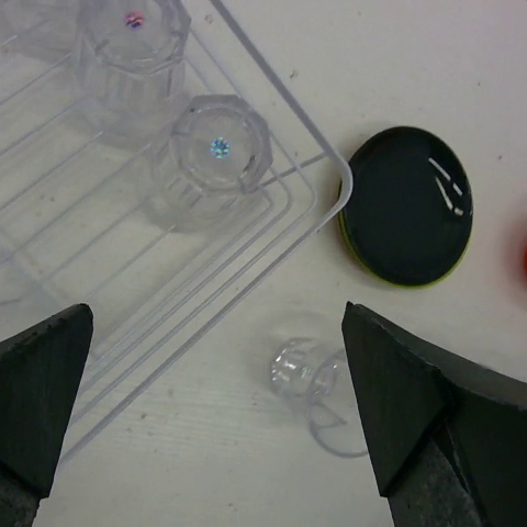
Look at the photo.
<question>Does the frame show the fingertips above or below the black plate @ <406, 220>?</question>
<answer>The fingertips appear below the black plate @ <406, 220> in the frame.</answer>
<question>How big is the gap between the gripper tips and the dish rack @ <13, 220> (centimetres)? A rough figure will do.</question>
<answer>25cm in a straight line.</answer>
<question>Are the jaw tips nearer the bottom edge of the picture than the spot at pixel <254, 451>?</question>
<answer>No.</answer>
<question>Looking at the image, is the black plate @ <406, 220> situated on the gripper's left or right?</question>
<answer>Pretty sure it's right.</answer>
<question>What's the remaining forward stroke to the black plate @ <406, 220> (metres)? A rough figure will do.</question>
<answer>Looks like 0.22m.</answer>
